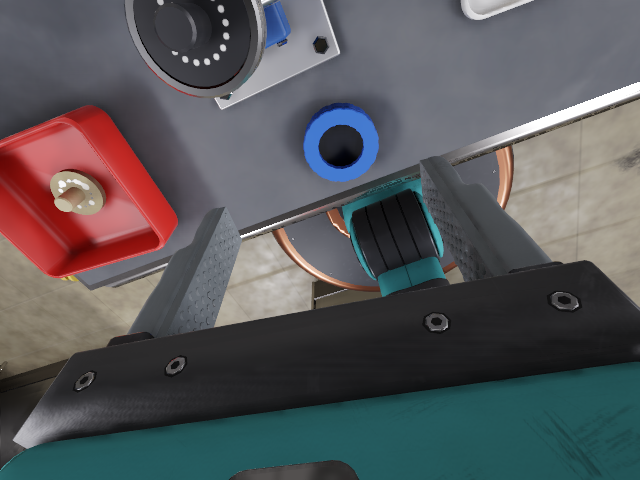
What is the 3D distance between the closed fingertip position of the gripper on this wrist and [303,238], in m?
0.690

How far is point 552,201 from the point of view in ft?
4.189

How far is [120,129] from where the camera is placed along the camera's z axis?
27.2 centimetres

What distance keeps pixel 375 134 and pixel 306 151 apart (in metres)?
0.055

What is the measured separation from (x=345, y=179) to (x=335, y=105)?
0.058m

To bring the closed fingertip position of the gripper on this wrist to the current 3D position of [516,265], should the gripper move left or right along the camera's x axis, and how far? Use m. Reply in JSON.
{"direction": "right", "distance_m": 0.045}

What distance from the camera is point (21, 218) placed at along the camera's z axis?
300 mm

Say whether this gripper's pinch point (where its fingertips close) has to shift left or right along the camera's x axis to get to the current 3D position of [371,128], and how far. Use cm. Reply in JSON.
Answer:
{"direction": "right", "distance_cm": 3.7}

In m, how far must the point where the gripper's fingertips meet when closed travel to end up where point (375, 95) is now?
0.146

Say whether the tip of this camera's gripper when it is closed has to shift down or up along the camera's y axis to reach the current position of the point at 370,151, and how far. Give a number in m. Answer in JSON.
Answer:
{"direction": "up", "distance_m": 0.053}

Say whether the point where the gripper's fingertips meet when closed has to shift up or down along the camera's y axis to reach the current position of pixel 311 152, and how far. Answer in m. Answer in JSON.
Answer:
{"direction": "up", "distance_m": 0.053}

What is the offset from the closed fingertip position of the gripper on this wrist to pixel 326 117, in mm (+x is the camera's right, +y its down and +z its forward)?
(3, -74, 96)

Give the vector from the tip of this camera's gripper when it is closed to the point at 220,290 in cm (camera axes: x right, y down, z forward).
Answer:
(-4.0, 3.7, -2.3)

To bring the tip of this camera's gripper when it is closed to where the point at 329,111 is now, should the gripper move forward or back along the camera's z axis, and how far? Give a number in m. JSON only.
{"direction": "forward", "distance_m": 0.094}

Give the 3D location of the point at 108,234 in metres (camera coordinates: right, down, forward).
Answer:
(-0.208, -0.005, 0.327)

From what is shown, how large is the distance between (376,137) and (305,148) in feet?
0.183

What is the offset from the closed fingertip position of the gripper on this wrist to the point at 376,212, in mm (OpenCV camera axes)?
(92, -29, 399)

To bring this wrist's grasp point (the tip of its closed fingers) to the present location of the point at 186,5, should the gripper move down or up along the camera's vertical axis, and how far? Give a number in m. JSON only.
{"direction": "up", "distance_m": 0.062}

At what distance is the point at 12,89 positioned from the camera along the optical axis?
0.833ft

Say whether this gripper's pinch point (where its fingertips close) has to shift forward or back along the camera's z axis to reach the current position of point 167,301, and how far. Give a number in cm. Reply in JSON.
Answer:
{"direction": "back", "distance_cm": 4.8}
